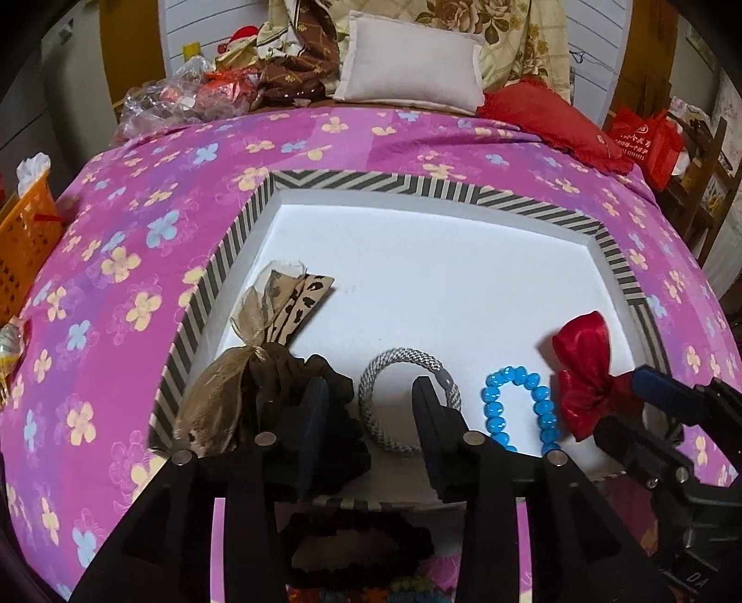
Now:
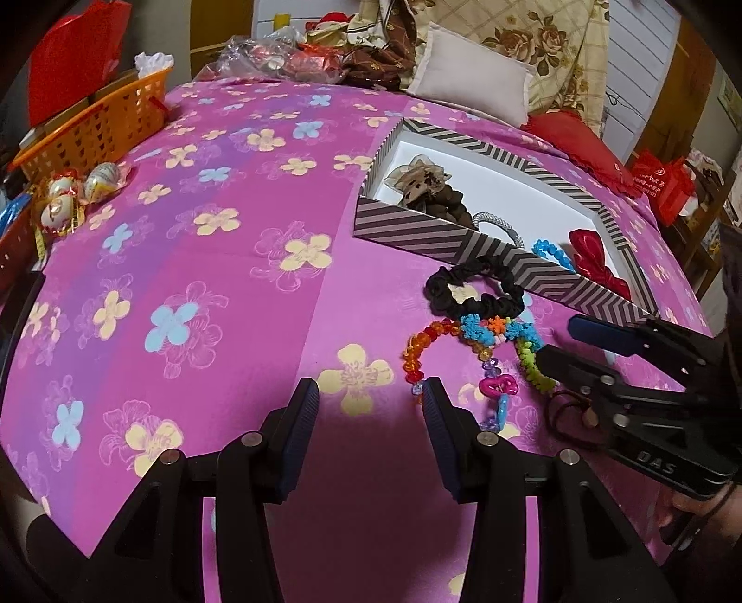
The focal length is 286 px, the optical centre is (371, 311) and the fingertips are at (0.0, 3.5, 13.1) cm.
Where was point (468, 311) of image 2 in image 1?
[326, 587]
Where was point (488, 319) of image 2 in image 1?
[360, 590]
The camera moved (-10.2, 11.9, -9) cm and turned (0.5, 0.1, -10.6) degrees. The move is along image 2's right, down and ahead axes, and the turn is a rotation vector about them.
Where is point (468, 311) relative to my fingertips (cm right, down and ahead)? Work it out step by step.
Match in image 1: (326, 587)
Lens distortion: too large to triangulate
Depth by eye ≈ 17.1 cm
Right of the camera ≈ 6.0 cm
Down from the camera ≈ 0.0 cm
Offset = (right, down, depth) - fingertips = (6.0, 0.0, 17.1) - (0.0, 3.5, 13.1) = (6.0, -3.5, 4.0) cm
Is that point where the fingertips would close? no
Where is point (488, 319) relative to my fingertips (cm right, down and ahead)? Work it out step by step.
Match in image 1: (360, 590)
Lens distortion: too large to triangulate
Depth by eye ≈ 17.3 cm
Right of the camera ≈ 7.5 cm
Down from the camera ≈ 0.5 cm
Offset = (right, down, depth) - fingertips = (7.5, 0.5, 17.3) - (0.0, 3.5, 13.1) = (7.5, -3.0, 4.2) cm
Is that point where the fingertips would close? no
